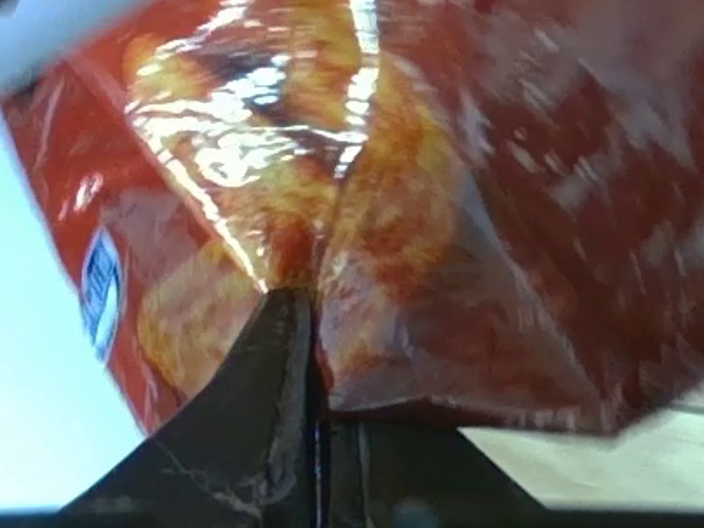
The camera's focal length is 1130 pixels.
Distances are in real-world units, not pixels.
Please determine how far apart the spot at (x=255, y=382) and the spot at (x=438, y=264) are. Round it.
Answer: 2 centimetres
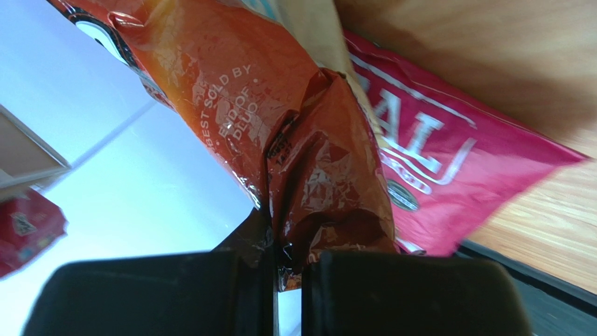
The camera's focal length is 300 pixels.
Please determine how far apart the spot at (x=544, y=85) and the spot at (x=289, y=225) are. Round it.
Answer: 14 centimetres
